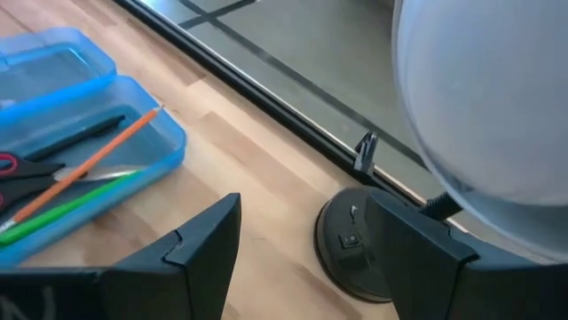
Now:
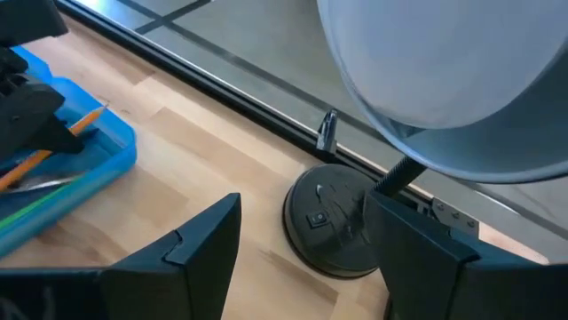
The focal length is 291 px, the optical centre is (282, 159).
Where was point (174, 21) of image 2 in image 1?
[218, 18]
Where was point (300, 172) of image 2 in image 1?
[336, 191]
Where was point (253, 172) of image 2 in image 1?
[289, 184]
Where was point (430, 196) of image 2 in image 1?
[464, 230]
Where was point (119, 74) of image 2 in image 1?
[173, 74]
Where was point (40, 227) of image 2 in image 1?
[96, 213]
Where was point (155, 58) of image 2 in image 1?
[208, 62]
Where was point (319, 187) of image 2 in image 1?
[353, 208]
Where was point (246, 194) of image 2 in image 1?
[280, 204]
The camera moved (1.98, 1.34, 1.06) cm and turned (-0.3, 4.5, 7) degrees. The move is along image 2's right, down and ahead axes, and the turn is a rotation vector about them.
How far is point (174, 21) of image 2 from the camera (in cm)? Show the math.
In image 1: (218, 18)
Lens distortion: small
Without the rotation = (218, 18) rotated by (0.3, -4.5, -7) degrees = (176, 23)
Disparity in x = 176 − 174 = 2 px, too small to triangulate
Depth by eye ≈ 207.1 cm
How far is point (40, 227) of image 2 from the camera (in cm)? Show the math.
In image 1: (96, 213)
Lens distortion: small
Without the rotation = (96, 213) rotated by (0.3, -4.5, -7) degrees = (71, 239)
Disparity in x = 71 − 40 = 31 px
Pixels from centre = 71 − 282 = -211 px
Depth = (focal length × move right − pixels from centre × move ahead) / disparity = (291 × 1.98 − (-211) × 1.06) / 31 = (576.18 − (-223.66)) / 31 = 799.84 / 31 = 25.8 cm
